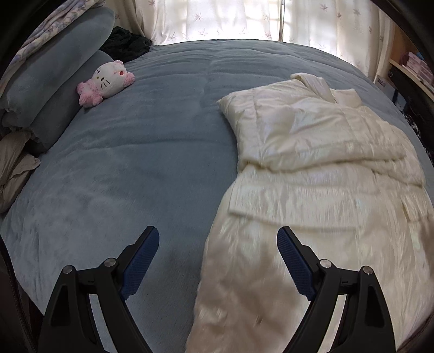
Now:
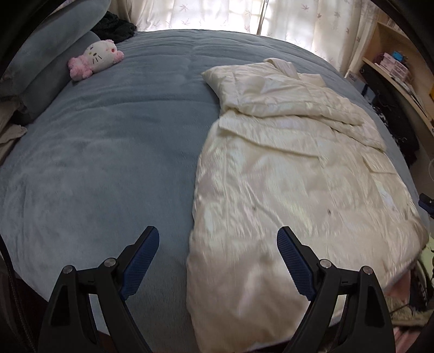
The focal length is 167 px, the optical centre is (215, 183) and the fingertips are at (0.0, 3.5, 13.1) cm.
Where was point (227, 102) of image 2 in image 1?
[245, 155]
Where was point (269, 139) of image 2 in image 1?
[297, 211]
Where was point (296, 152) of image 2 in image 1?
[329, 227]
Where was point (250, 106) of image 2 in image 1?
[276, 160]
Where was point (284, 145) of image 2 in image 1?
[314, 220]
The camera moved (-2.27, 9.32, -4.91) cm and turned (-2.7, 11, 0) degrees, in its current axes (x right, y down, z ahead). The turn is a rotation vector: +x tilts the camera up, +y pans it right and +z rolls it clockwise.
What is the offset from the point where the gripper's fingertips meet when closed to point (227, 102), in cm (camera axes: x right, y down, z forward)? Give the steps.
Match in image 1: (245, 155)
Lens distortion: too large to triangulate
Depth by eye ~ 26.7 cm
Right of the camera ~ 2.0 cm
Down from the camera ~ -14.0 cm
From the fingertips = (right, down, depth) - fingertips = (2.0, -14.0, 26.7) - (0.0, 3.5, 13.1) = (2.0, -17.5, 13.6) cm
Between the fingers? no
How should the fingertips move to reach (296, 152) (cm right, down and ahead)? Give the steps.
Match in image 1: (329, 227)
Lens distortion: too large to triangulate
Depth by eye ~ 23.2 cm
Right of the camera ~ 12.4 cm
Down from the camera ~ -4.7 cm
From the fingertips = (right, down, depth) - fingertips = (12.4, -4.7, 23.2) - (0.0, 3.5, 13.1) = (12.4, -8.2, 10.1) cm
Between the fingers? no
